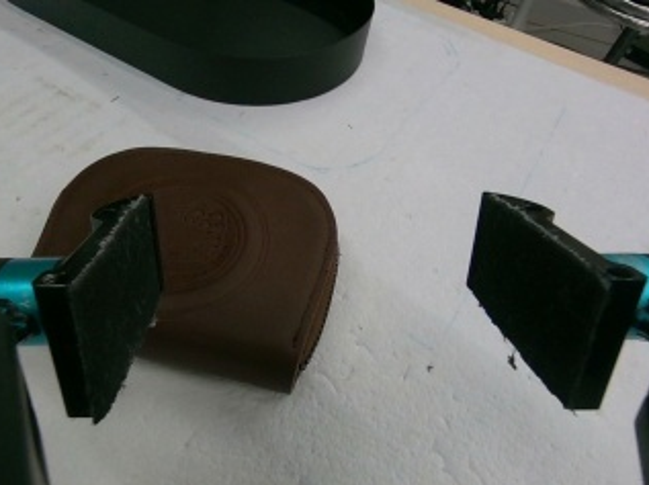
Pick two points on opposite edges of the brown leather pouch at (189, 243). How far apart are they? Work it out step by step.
Physical span ≈ 8.4 cm
Edge pixels: (160, 362), (212, 155)
Span in the image = √((212 - 160)² + (362 - 155)²) = 213 px
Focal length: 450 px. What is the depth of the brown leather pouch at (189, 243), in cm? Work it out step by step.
Distance from the camera = focal length × physical span / span in the image = 450 × 8.4 / 213 = 17.7 cm
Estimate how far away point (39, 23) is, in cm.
29.1
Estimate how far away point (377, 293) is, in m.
0.18
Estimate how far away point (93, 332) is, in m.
0.07
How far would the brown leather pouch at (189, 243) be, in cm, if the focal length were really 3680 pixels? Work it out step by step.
Distance from the camera = focal length × physical span / span in the image = 3680 × 8.4 / 213 = 145.1 cm
